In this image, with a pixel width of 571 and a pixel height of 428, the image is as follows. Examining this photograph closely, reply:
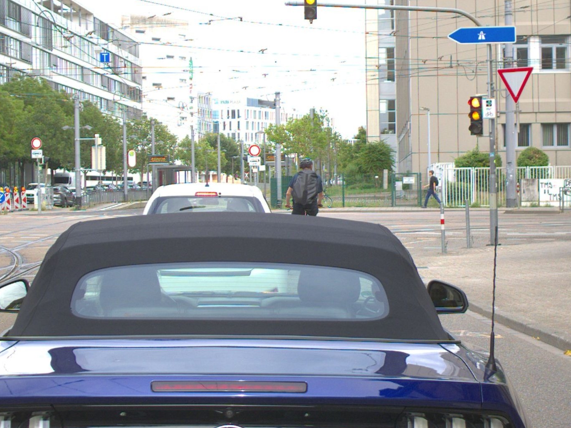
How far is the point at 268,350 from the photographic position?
4.12m

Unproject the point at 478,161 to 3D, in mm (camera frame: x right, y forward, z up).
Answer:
(10039, 74116, 2728)

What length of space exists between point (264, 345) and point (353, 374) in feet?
1.00

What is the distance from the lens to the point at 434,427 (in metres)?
3.63

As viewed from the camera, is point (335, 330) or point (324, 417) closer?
point (324, 417)

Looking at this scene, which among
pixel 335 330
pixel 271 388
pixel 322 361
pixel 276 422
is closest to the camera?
pixel 276 422

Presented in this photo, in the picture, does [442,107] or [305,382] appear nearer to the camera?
[305,382]

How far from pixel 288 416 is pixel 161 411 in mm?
319

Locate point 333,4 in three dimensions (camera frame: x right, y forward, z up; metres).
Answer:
(1.00, 29.64, 4.32)

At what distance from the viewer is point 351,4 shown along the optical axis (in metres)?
29.6

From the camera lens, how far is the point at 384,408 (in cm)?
365

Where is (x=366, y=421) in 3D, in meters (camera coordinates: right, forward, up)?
(0.20, 3.61, -0.52)

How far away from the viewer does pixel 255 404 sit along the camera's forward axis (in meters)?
3.60

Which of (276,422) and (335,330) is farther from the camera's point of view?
(335,330)

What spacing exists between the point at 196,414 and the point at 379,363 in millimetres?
805

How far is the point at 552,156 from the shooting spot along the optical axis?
73992 millimetres

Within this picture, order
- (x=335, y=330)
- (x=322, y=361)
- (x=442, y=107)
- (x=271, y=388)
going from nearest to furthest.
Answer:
(x=271, y=388)
(x=322, y=361)
(x=335, y=330)
(x=442, y=107)

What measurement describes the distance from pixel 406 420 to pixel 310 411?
0.25m

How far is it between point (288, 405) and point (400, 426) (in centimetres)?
30

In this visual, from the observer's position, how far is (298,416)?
361 cm

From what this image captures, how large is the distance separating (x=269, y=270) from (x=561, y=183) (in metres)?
65.8

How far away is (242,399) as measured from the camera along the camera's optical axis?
3.59 meters

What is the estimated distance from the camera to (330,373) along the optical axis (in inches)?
158
